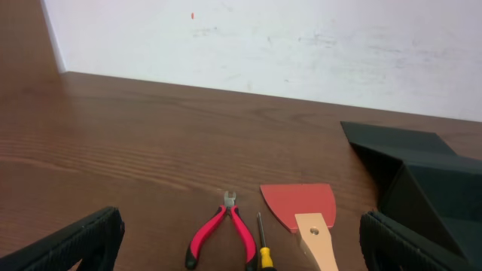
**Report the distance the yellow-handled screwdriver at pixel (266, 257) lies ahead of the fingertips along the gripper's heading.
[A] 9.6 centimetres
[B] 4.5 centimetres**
[A]

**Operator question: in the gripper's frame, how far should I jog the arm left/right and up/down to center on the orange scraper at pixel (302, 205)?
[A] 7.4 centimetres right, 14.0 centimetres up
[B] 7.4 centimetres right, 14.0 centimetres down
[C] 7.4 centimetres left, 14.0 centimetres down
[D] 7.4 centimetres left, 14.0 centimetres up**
[B]

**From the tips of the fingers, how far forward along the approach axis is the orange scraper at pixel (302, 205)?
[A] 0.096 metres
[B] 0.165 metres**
[B]

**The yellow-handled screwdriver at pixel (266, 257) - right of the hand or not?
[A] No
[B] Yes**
[B]

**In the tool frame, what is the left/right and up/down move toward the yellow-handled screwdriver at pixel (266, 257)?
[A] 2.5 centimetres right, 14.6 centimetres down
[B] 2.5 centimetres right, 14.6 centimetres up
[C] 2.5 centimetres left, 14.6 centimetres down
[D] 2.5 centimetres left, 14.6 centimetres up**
[A]

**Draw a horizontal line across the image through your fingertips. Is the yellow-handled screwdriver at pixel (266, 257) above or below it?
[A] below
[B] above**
[A]

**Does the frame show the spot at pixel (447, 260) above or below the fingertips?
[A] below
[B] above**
[A]

